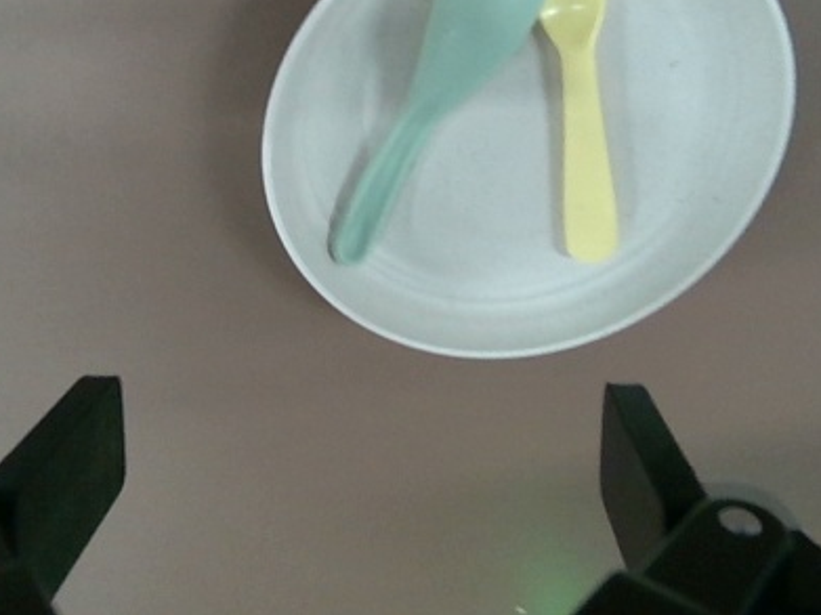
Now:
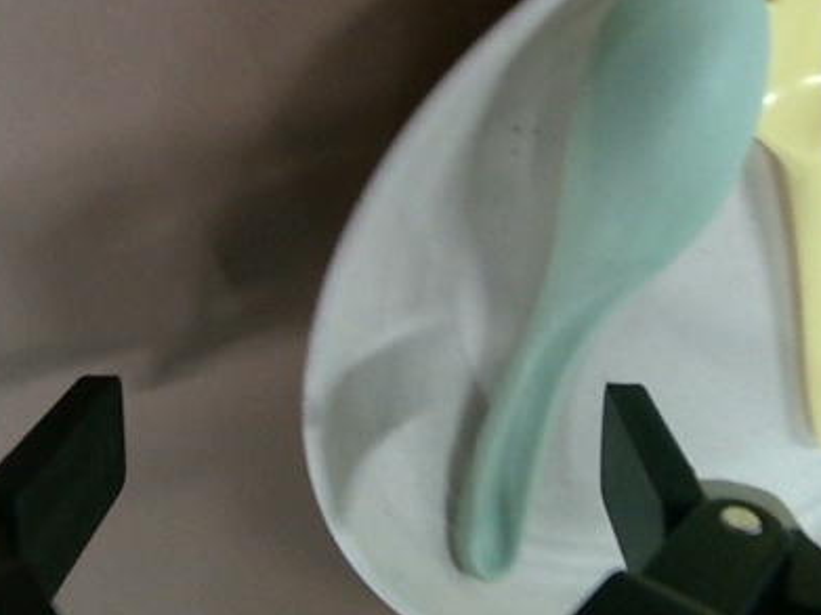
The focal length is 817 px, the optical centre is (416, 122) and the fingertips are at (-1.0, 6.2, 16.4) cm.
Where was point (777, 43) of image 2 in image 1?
out of view
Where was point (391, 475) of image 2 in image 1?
[305, 184]
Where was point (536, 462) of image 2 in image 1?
[388, 201]
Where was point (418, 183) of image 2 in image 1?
[353, 8]
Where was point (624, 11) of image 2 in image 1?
out of view
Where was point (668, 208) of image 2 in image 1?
[480, 50]
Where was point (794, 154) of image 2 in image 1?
[566, 51]
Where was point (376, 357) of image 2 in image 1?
[310, 108]
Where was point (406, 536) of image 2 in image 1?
[307, 226]
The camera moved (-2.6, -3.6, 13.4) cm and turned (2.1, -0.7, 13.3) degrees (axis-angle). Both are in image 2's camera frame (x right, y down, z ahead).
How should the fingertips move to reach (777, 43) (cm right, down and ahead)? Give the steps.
Same point in image 1: out of view, so can't triangulate
Depth by eye ≈ 15.9 cm
Right of the camera = (x − centre x) × depth / focal length = (777 − 416) × 15.9 / 817 = 7.0 cm
Down from the camera = (y − centre y) × depth / focal length = (43 − 122) × 15.9 / 817 = -1.5 cm
Offset = (right, down, depth) − fingertips = (7.0, -1.5, 15.9) − (-1.0, 6.2, 16.4) = (8.0, -7.7, -0.5) cm
Between the fingers? no
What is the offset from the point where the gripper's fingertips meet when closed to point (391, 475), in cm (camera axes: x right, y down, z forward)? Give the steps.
Same point in image 1: (305, 184)
Lens distortion: small
With the camera's turn undone = (305, 184) rotated by (-2.1, 0.7, -13.3) degrees = (335, 237)
Parallax in y = 237 − 475 = -238 px
Pixels from centre = 237 − 122 = 115 px
Depth = (focal length × move down − pixels from centre × move ahead) / parallax = (817 × (-3.6) − 115 × 13.4) / (-238) = (-2941.2 − 1541) / (-238) = -4482.2 / (-238) = 18.8 cm
Right of the camera = (x − centre x) × depth / focal length = (391 − 416) × 18.8 / 817 = -0.6 cm
Down from the camera = (y − centre y) × depth / focal length = (475 − 122) × 18.8 / 817 = 8.1 cm
Offset = (right, down, depth) − fingertips = (-0.6, 8.1, 18.8) − (-1.0, 6.2, 16.4) = (0.4, 1.9, 2.4) cm
Between the fingers? no
